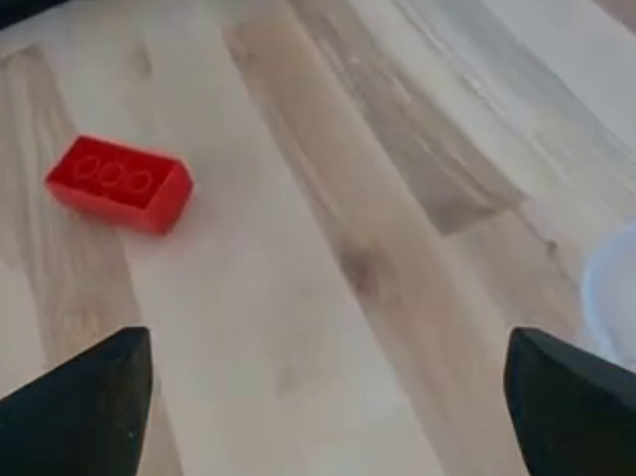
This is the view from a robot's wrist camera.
[INFO] farther target (pixel (266, 472), pixel (103, 327)): pixel (103, 327)
[INFO] pixel (111, 291) or pixel (373, 378) nearer camera: pixel (373, 378)
[INFO] larger camera distance pixel (166, 99) or pixel (549, 252): pixel (166, 99)
[INFO] pixel (356, 170) distance from viewpoint: 31.1 centimeters
